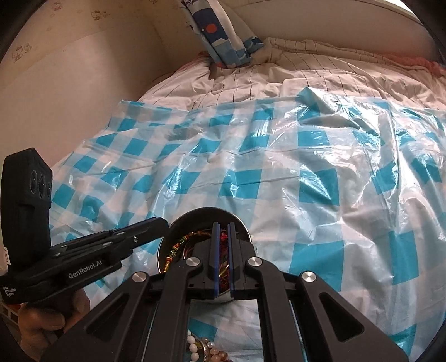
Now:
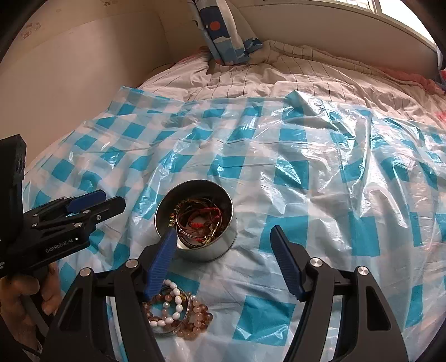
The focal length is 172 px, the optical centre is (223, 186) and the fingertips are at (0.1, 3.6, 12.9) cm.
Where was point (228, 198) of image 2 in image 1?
[243, 226]
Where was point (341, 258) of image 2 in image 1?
[382, 290]
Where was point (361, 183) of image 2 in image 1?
[398, 192]
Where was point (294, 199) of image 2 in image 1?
[325, 219]
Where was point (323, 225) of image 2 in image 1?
[361, 250]
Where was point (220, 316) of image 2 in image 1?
out of view
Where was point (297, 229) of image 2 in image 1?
[331, 259]
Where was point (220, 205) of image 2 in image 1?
[235, 234]
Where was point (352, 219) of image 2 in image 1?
[393, 240]
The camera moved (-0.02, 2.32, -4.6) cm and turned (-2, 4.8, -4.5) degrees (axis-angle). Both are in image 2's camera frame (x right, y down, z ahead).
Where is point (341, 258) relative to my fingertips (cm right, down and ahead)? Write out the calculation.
In image 1: (382, 290)
Lens distortion: too large to triangulate
Depth ≈ 14.3 cm
Right of the camera ≈ 12.9 cm
Down from the camera ≈ 7.9 cm
Offset = (right, down, depth) - fingertips = (12.9, 7.9, 14.3) - (0.1, 3.6, 12.9) = (12.8, 4.3, 1.4) cm
If I closed now, would that point be between the fingertips? no
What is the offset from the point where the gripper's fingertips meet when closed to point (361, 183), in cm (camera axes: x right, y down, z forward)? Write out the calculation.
In image 1: (398, 192)
Lens distortion: too large to triangulate
Depth ≈ 18.9 cm
Right of the camera ≈ 19.9 cm
Down from the camera ≈ -0.5 cm
Offset = (right, down, depth) - fingertips = (19.9, -0.5, 18.9) - (0.1, 3.6, 12.9) = (19.8, -4.1, 6.0) cm
If I closed now, would that point be between the fingertips? no
